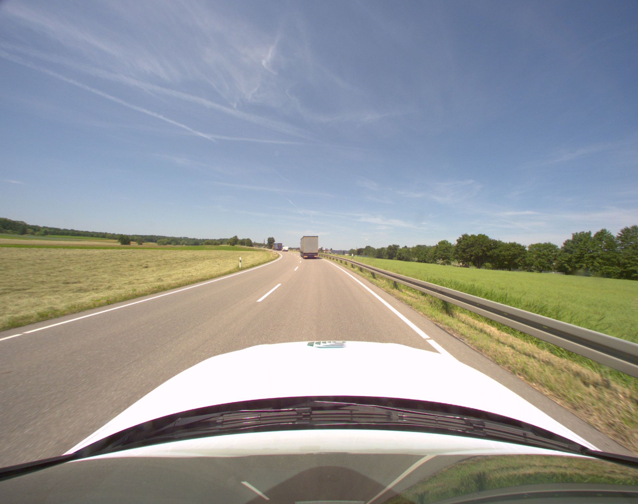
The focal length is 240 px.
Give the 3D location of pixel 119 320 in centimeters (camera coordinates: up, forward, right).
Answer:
(-157, 543, -464)

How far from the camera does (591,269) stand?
74056 millimetres

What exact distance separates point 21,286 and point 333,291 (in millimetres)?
20819

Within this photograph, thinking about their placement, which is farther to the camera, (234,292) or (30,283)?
(30,283)

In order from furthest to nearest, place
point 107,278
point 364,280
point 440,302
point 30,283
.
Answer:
point 107,278
point 30,283
point 364,280
point 440,302

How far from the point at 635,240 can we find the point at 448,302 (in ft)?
332

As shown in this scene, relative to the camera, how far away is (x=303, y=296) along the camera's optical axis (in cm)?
801

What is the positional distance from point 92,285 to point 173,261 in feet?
80.6

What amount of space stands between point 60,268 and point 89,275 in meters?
6.93

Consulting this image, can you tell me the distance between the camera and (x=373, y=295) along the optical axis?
7.90 metres

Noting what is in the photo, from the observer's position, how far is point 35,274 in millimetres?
20036

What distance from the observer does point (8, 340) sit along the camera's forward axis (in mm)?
4288

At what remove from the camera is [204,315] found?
570 centimetres

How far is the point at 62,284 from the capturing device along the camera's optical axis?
1669 cm

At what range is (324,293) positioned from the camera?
8.41 m

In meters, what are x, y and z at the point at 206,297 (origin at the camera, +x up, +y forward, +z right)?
(-1.60, 8.33, -4.09)

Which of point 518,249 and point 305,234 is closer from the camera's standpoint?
point 305,234

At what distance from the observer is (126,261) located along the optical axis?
35236 millimetres

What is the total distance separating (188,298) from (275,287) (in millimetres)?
3237

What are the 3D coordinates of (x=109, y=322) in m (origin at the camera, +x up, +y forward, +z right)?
(-1.59, 5.32, -4.78)

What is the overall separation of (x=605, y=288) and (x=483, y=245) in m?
60.4

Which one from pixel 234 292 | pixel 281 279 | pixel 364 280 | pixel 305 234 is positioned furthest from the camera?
pixel 305 234

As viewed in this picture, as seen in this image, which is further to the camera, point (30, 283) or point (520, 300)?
point (30, 283)
